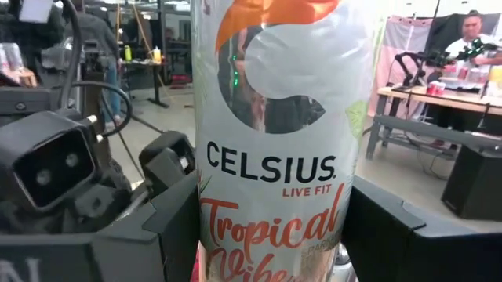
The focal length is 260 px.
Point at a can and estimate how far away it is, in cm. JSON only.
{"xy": [281, 116], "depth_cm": 6.2}
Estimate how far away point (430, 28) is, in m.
3.650
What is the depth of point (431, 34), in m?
3.639
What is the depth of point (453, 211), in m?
2.108
